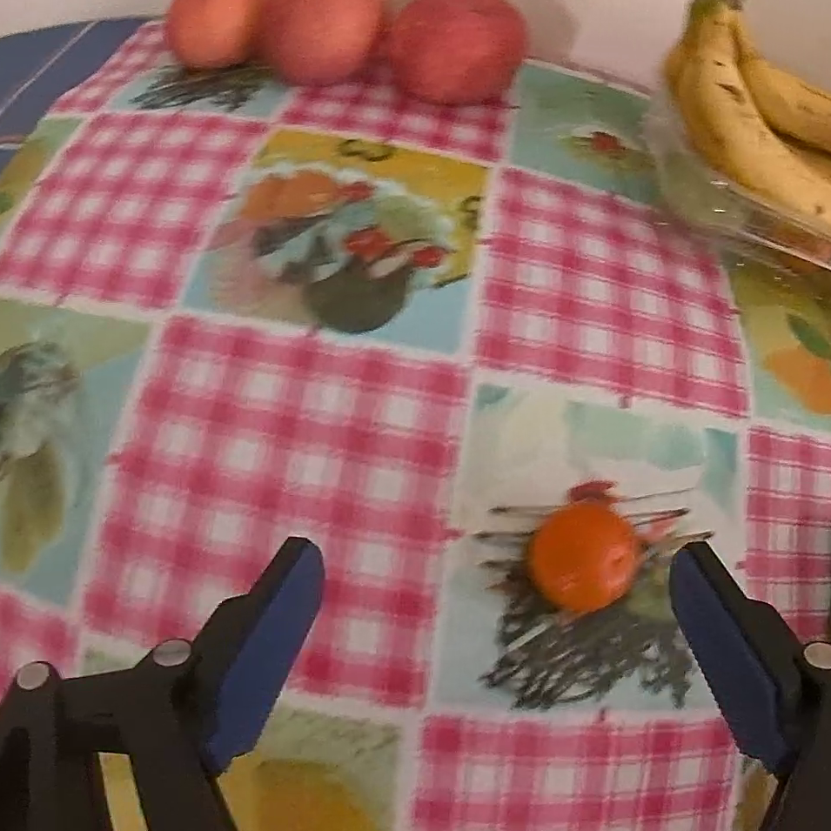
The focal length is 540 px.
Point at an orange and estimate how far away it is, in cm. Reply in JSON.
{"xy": [581, 557], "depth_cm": 15.4}
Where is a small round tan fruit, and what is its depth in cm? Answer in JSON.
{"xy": [214, 11], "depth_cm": 21.4}
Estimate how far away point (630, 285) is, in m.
0.233
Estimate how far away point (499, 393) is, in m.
0.197
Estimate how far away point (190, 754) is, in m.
0.045
